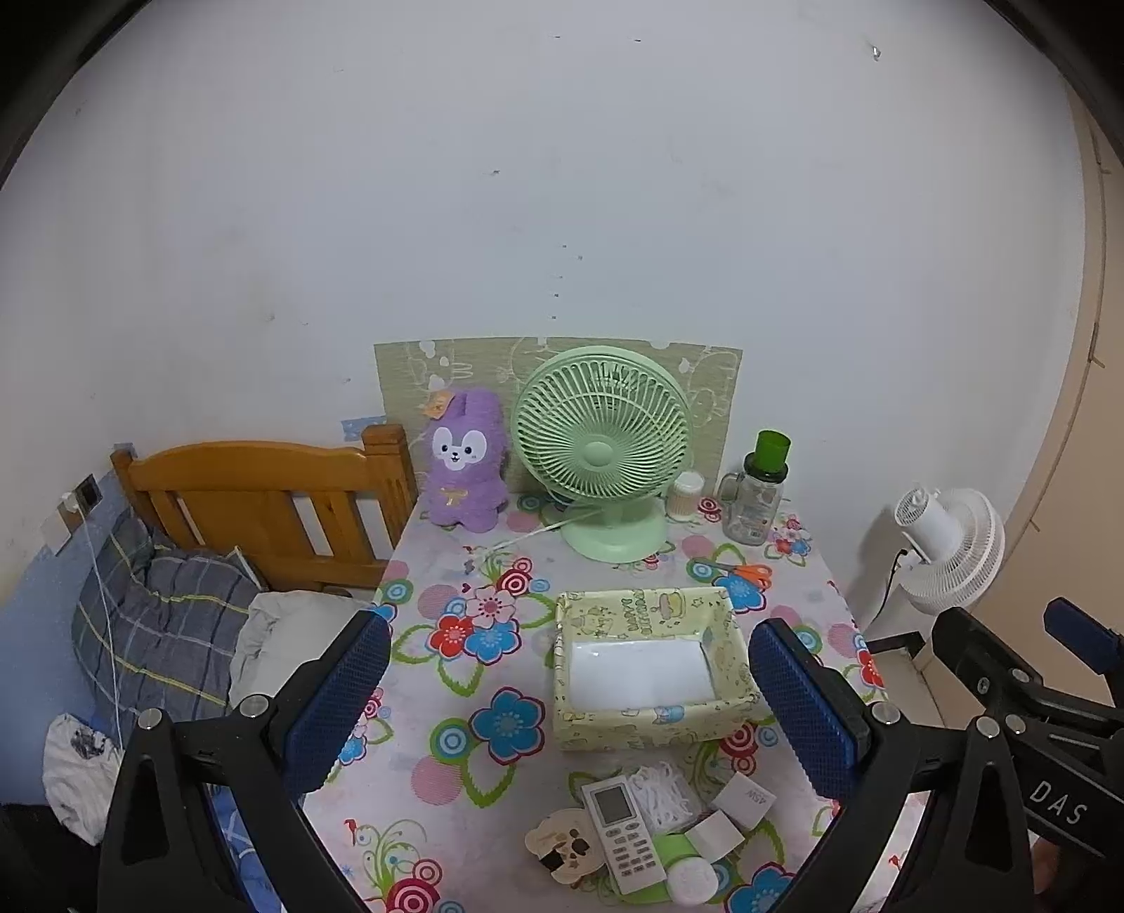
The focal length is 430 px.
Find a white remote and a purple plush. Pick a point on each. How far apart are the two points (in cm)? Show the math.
White remote: at (630, 854), depth ≈ 28.1 cm
Purple plush: at (466, 489), depth ≈ 65.8 cm
Difference in the image plane ≈ 39.0 cm
Depth difference = 65.8 − 28.1 = 37.7 cm
Straight-line distance = √(difference in the image plane² + depth difference²) = √(39.0² + 37.7²) = 54.2 cm
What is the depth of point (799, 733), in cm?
7.6
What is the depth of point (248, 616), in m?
0.713
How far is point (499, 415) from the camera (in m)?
0.665
